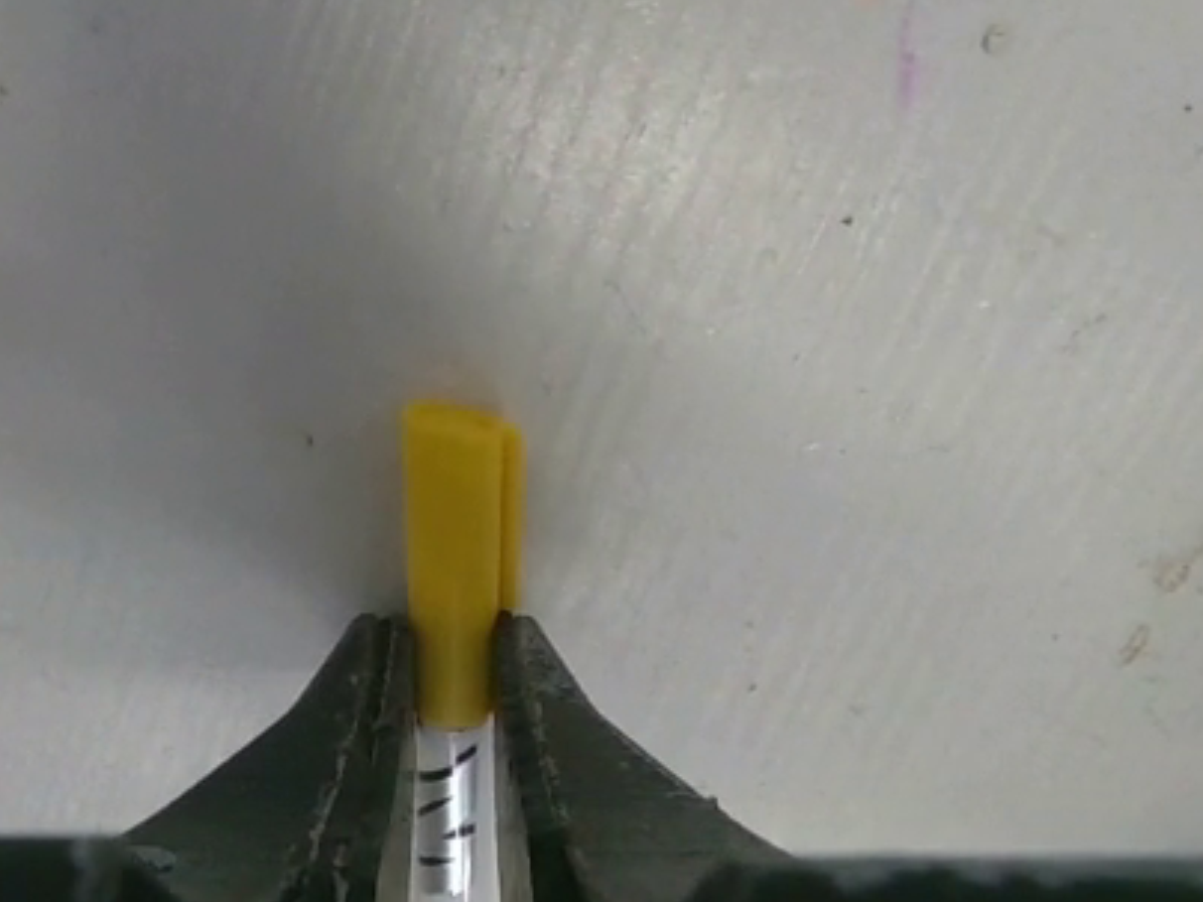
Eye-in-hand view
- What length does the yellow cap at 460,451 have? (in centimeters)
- That's around 4.0 cm.
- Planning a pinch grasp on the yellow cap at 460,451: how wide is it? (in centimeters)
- 1.4 cm
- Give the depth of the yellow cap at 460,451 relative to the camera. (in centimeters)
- Roughly 13.3 cm.
